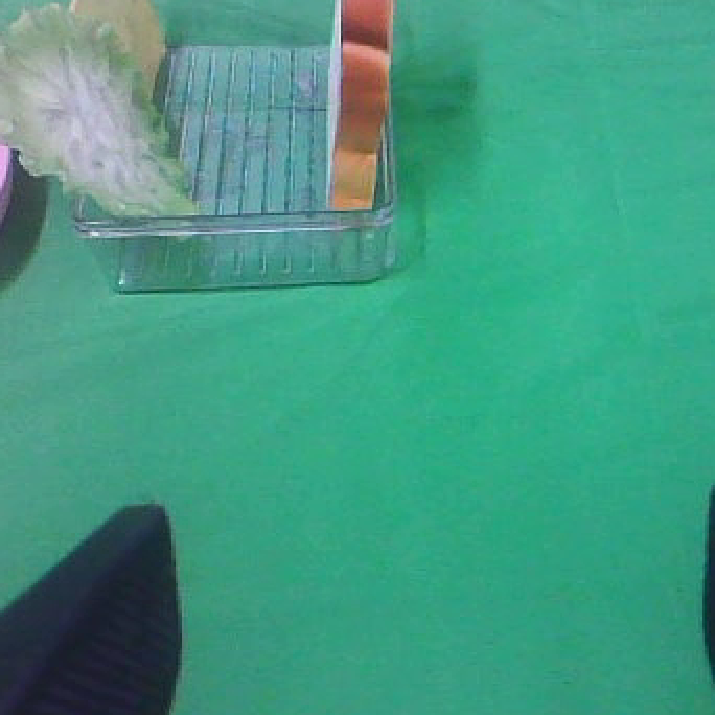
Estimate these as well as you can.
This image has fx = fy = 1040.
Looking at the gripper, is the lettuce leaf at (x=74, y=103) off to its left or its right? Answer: Left
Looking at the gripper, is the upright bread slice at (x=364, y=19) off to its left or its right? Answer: Left
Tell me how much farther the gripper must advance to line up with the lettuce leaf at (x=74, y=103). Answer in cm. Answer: Around 35.0 cm
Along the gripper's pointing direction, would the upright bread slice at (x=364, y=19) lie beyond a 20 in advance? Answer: Nope
